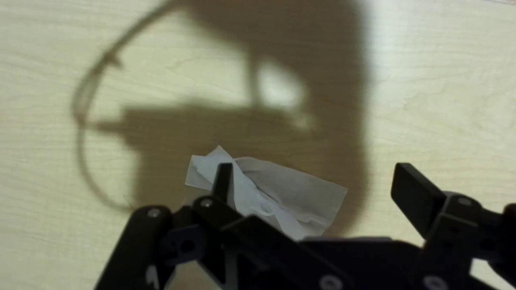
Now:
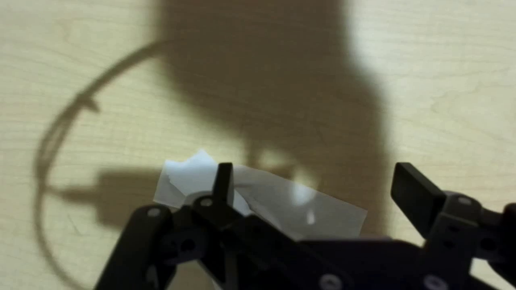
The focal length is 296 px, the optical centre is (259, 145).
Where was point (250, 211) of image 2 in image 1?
[257, 190]
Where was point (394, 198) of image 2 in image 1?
on the gripper
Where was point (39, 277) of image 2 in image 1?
[107, 238]
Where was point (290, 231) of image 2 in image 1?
[289, 204]
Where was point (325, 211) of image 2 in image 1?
[315, 189]
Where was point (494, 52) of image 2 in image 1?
[461, 58]
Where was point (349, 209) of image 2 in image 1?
[334, 187]
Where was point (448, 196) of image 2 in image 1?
on the gripper
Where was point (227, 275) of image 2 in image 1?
on the gripper
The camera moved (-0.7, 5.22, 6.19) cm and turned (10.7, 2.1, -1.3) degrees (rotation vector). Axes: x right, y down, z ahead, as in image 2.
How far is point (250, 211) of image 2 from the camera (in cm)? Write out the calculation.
Same point in image 1: (257, 190)
Lens distortion: small
Corrected for the turn = (257, 190) rotated by (-10.7, -2.1, 1.3) degrees = (244, 249)
Disparity in y = 249 − 211 = 38 px
Pixels from centre = 249 − 145 = 104 px
Depth = (focal length × move down − pixels from centre × move ahead) / disparity = (296 × 5.22 − 104 × 6.19) / 38 = (1545.12 − 643.76) / 38 = 901.36 / 38 = 23.7 cm
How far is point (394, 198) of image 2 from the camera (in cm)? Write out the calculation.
Same point in image 1: it moves with the camera, so can't triangulate
Depth ≈ 16.0 cm
